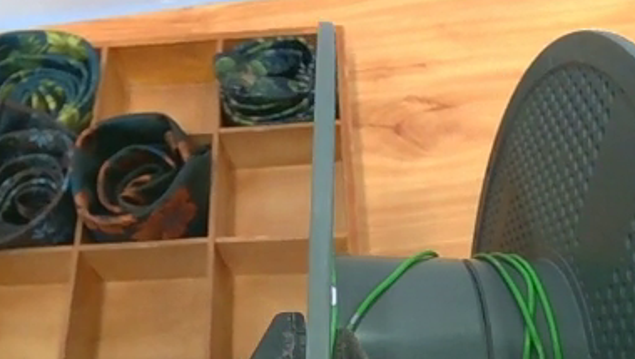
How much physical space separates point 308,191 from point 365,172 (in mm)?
43

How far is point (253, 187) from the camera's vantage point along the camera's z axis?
511 mm

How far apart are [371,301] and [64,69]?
0.427 meters

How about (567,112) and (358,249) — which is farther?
(358,249)

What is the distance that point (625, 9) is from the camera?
0.586 metres

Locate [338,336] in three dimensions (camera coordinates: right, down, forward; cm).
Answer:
(0.4, 3.0, 13.3)

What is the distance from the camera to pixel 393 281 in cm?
17.2

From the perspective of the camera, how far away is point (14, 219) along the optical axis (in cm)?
47.7

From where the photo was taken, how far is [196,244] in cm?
43.8

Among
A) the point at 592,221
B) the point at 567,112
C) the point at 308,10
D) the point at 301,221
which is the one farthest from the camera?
the point at 308,10

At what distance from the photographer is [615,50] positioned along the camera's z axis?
158 millimetres

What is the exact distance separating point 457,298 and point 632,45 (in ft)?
0.221

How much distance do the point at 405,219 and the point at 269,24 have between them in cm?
21.4

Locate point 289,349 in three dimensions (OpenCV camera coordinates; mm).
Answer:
(-5, 29, 121)

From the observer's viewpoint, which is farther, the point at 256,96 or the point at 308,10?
the point at 308,10

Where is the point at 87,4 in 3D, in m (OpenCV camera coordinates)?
(-0.191, -0.144, 0.616)

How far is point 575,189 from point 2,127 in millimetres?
401

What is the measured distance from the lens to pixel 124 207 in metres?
0.444

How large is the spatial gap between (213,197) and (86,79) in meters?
0.141

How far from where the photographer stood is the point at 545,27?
0.581 metres

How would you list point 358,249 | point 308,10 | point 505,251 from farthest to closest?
point 308,10, point 358,249, point 505,251

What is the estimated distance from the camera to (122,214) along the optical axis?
0.436 metres

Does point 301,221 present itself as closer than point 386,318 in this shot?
No
